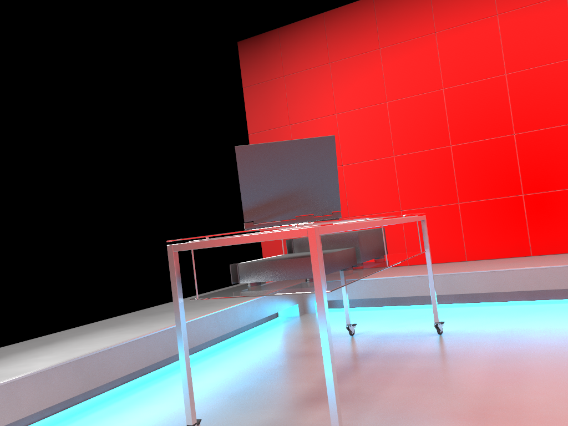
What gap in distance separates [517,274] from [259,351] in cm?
180

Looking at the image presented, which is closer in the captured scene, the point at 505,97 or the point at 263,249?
the point at 505,97

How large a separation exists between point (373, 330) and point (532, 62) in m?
2.55

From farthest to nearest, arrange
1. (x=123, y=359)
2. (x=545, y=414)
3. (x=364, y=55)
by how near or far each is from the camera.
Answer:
(x=364, y=55) → (x=123, y=359) → (x=545, y=414)

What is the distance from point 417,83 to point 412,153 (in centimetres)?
62

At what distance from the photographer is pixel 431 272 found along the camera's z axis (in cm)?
275

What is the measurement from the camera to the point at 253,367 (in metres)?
2.54

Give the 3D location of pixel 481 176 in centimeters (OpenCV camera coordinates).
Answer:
(166, -31, 413)

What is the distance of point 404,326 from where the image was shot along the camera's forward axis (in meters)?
3.09

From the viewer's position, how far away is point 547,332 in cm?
254

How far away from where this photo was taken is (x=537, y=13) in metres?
3.92

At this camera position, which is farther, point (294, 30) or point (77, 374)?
point (294, 30)

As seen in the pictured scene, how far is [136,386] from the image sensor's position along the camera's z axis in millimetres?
2446

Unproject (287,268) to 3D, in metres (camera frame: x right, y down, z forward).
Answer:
(0.01, 0.20, 1.80)

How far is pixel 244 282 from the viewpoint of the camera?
1889mm

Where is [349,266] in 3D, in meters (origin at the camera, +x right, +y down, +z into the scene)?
(0.27, 0.22, 2.04)

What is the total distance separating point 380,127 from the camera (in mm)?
4523

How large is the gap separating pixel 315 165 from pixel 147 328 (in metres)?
1.52

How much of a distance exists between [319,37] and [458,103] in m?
1.49

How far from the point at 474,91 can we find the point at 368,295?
195cm

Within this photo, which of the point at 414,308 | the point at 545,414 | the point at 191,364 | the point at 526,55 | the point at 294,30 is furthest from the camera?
the point at 294,30

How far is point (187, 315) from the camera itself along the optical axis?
294 cm

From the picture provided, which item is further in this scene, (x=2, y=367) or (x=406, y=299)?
(x=406, y=299)
